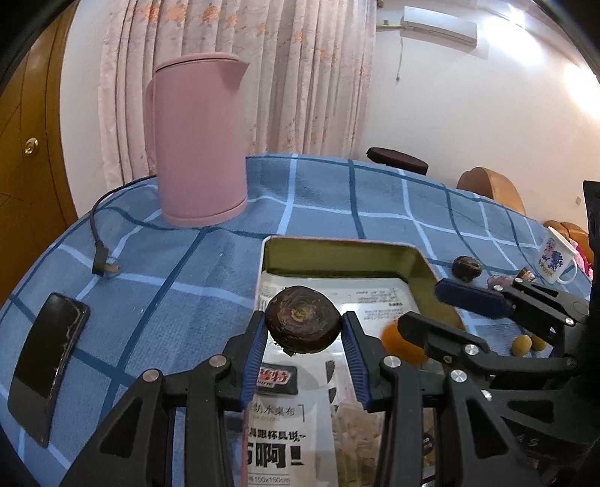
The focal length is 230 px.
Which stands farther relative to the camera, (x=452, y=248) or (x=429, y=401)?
(x=452, y=248)

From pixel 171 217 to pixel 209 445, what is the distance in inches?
11.92

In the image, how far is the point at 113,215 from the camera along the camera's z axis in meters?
0.25

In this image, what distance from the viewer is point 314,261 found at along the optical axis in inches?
8.59

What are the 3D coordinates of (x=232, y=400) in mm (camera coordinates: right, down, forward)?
(-23, 47, 64)

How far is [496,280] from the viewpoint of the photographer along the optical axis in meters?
0.20

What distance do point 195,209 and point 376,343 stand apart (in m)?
0.27

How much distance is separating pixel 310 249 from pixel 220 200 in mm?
154

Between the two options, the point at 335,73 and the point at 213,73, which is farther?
the point at 335,73

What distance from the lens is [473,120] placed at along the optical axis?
1.59m

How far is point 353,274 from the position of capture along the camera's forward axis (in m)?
0.23

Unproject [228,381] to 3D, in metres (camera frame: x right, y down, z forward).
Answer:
(-0.026, 0.043, 0.070)

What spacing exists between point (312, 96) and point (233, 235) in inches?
58.94

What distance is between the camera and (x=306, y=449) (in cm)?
10.3

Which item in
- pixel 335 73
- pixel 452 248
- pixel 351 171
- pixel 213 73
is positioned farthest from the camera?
pixel 335 73

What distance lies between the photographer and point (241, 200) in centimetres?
32.0

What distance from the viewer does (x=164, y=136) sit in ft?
0.70

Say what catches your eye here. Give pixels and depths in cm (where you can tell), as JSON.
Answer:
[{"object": "pink kettle", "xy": [198, 138], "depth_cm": 22.5}, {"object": "plug", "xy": [105, 266], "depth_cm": 18.3}, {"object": "blue checked cloth", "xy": [337, 209], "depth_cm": 36.2}, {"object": "mug", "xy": [557, 262]}, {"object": "phone", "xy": [47, 369]}, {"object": "dark round fruit", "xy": [303, 324], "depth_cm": 10.5}]
